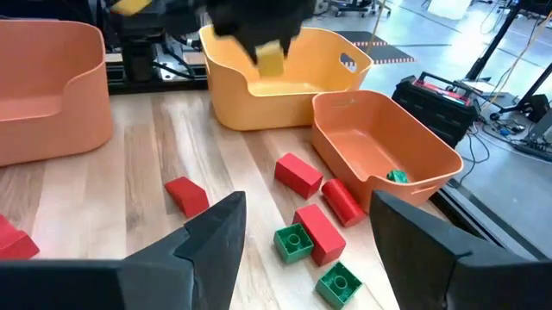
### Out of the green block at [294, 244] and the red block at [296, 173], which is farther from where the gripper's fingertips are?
The red block

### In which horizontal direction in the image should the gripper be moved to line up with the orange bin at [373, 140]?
Right

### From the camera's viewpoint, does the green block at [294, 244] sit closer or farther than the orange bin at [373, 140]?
Closer

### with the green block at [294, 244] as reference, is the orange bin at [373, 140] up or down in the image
Up

